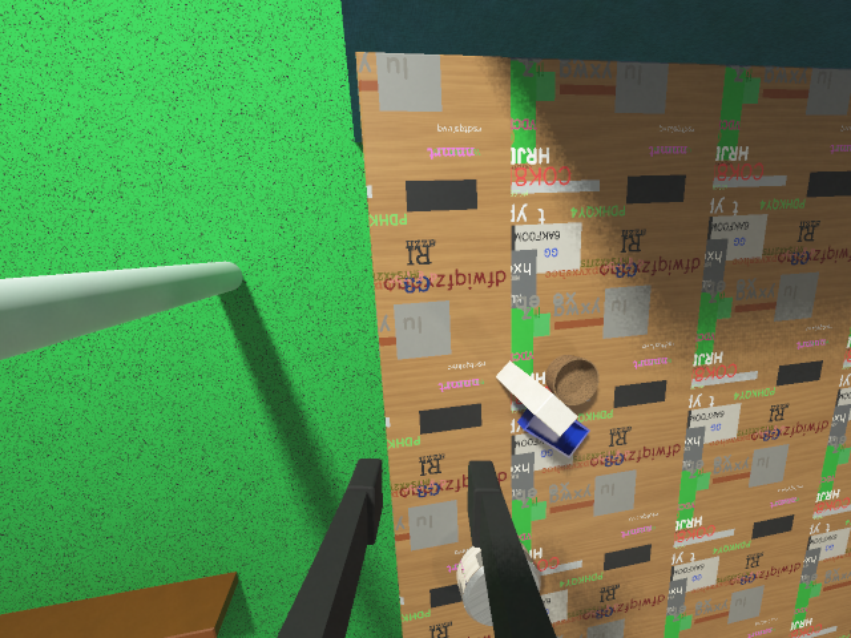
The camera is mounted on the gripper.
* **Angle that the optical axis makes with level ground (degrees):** 75
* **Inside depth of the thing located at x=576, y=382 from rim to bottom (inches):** 0.6
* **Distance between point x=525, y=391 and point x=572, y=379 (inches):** 3.6
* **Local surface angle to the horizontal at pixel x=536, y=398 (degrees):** 89
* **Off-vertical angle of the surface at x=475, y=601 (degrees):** 88
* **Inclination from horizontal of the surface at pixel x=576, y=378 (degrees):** 1
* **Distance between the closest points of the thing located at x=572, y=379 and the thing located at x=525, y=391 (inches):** 0.5
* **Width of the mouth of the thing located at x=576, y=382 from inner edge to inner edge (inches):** 1.8
